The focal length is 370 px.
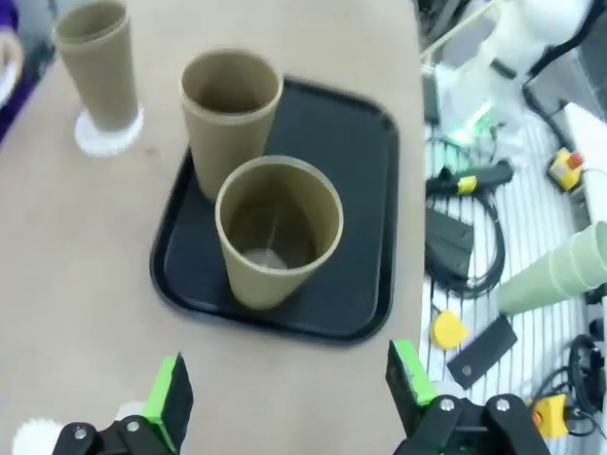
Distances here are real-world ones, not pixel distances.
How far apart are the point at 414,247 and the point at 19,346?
1.551 feet

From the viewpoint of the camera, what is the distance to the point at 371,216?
448 mm

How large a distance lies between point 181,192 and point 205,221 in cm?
4.4

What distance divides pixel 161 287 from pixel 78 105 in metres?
0.30

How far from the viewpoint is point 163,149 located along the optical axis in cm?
43.1

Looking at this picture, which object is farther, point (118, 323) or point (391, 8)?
point (391, 8)

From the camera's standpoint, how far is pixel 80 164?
39.9 centimetres

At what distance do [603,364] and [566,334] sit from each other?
0.11 m

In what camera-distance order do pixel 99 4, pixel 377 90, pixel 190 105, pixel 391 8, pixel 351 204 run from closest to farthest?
pixel 190 105 → pixel 99 4 → pixel 351 204 → pixel 377 90 → pixel 391 8

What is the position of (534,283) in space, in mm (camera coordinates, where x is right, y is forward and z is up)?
(361, 500, -86)

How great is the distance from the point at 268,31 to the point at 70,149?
0.36 metres

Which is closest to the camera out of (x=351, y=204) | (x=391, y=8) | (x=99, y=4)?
(x=99, y=4)

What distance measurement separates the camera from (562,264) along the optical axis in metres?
0.45

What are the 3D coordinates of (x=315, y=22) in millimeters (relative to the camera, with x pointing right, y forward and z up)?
(24, 593, 364)

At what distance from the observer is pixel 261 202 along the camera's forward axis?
31.4 cm

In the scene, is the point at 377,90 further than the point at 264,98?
Yes

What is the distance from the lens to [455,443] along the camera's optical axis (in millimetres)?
92

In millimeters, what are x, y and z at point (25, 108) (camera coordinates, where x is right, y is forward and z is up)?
(-401, 412, 175)

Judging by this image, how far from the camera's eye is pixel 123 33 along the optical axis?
0.999 feet

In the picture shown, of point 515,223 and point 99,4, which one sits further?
point 515,223

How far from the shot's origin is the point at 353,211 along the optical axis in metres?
0.45

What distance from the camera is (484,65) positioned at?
64.2 centimetres

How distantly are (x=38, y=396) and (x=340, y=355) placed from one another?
1.067ft
